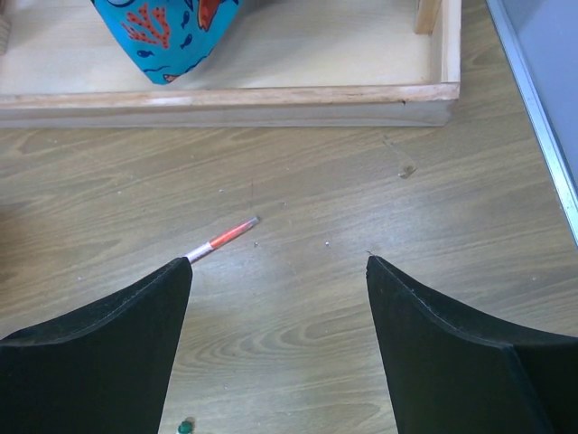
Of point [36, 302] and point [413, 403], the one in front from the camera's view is point [413, 403].
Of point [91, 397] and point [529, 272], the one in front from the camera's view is point [91, 397].
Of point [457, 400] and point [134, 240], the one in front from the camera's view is point [457, 400].
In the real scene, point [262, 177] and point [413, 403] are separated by 12 inches, point to point.
